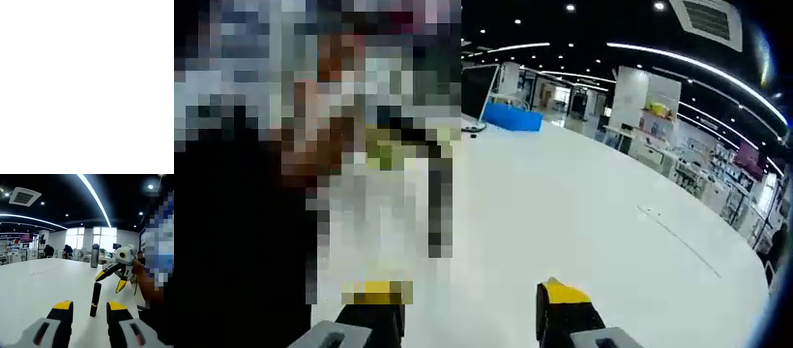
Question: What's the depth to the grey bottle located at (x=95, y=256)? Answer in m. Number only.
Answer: 0.74

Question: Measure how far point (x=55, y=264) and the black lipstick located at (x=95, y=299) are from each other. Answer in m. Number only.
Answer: 0.71

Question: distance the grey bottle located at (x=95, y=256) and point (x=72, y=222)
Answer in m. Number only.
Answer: 4.47

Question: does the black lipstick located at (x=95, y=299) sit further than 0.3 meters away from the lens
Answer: No

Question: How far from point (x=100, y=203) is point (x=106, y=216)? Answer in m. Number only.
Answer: 0.96

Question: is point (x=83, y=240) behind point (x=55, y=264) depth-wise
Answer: Yes

